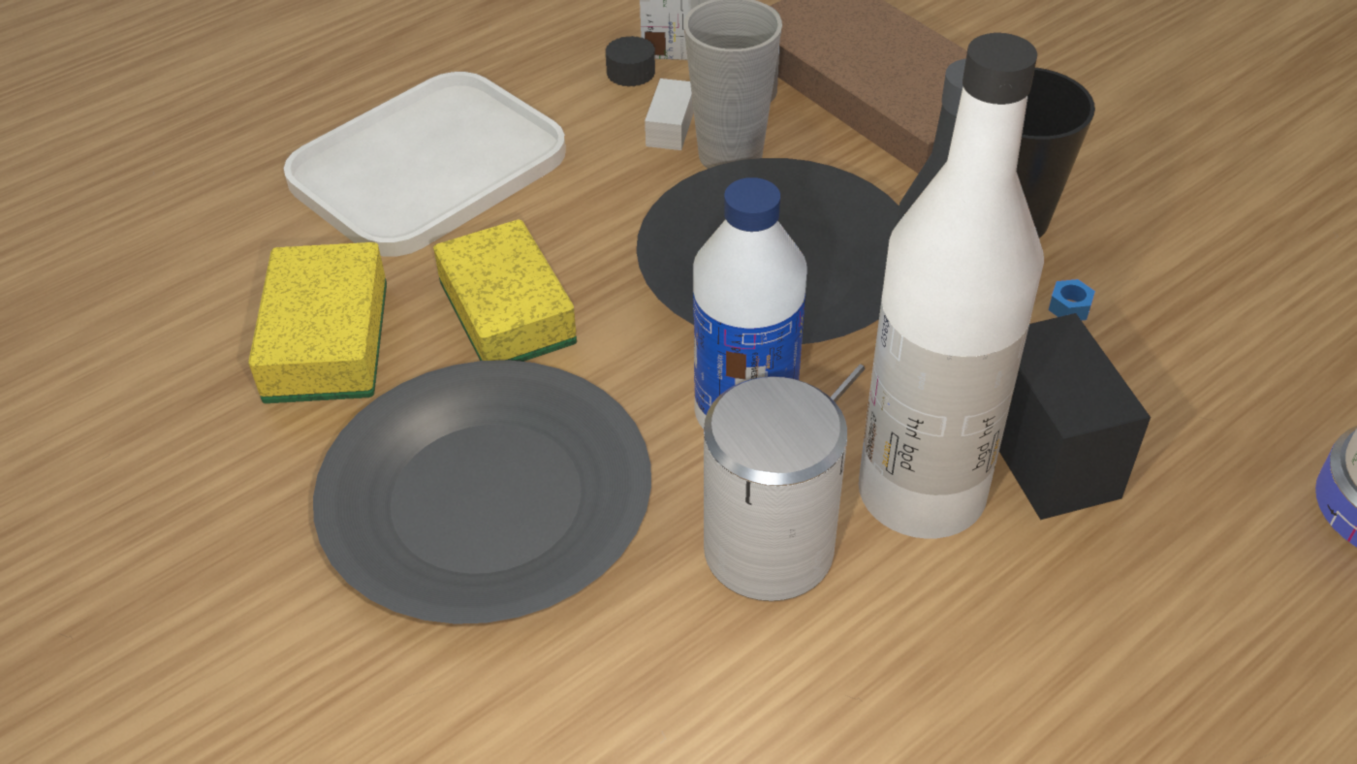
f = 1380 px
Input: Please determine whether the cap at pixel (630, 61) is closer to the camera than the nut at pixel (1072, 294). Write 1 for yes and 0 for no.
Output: 0
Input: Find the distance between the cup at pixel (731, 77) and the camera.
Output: 954 millimetres.
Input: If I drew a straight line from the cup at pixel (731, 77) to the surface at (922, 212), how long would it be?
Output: 328 millimetres.
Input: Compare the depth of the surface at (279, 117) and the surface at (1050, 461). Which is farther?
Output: The surface at (279, 117).
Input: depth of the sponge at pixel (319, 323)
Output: 870 millimetres.
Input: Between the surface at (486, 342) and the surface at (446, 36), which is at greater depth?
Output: The surface at (446, 36).
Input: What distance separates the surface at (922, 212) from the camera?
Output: 662 millimetres.
